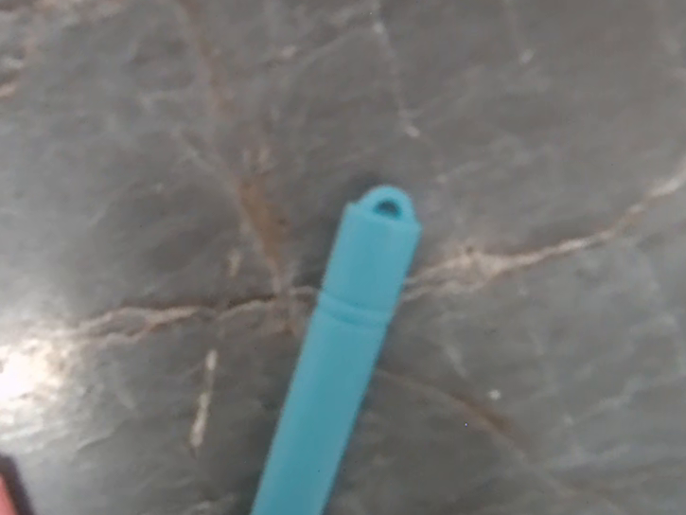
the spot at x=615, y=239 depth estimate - 8 centimetres
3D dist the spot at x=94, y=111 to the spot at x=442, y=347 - 5 centimetres
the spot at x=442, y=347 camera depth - 8 centimetres
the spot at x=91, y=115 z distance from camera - 6 centimetres
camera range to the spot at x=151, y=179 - 7 centimetres
